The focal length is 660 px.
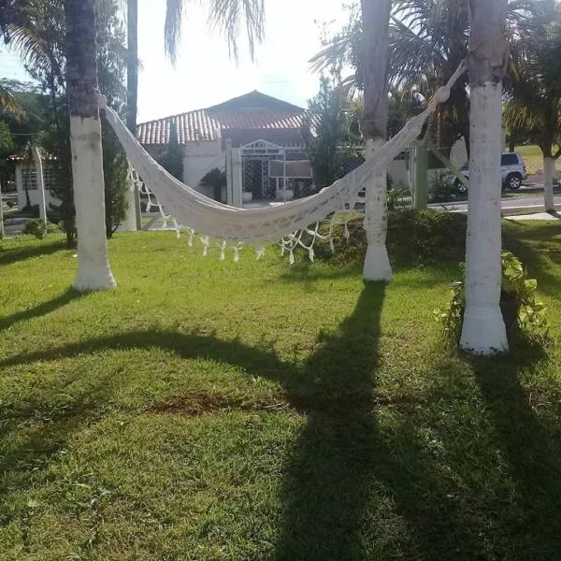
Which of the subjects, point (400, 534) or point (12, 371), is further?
point (12, 371)

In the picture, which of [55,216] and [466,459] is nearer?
[466,459]

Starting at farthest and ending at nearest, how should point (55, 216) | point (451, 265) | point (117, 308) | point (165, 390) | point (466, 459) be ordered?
point (55, 216) → point (451, 265) → point (117, 308) → point (165, 390) → point (466, 459)

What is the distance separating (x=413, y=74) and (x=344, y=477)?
32.3 ft

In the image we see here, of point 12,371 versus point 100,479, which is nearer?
point 100,479

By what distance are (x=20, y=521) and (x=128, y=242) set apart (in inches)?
306

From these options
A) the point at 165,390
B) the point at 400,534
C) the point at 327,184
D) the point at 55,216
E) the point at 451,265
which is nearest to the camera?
the point at 400,534

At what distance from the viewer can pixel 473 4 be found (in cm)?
364

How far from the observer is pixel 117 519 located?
2.41m

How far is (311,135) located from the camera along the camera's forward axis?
16156 mm

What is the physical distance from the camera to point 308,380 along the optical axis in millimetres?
3625

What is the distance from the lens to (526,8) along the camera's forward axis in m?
10.8

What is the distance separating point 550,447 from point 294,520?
3.89 ft

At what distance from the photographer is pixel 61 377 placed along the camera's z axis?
3.72 m

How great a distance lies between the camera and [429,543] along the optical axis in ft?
7.41

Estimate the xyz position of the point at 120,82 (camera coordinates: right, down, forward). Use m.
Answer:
(-2.68, -3.31, 10.95)

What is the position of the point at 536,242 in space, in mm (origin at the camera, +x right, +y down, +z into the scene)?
(3348, -496, 8578)

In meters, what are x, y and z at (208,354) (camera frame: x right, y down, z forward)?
(-0.45, 0.46, 4.09)

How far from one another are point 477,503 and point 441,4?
20.0ft

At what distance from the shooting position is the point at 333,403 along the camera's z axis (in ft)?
10.9

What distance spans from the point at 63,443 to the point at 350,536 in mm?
1407

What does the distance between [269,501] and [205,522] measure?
0.86ft

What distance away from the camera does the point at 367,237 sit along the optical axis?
597cm
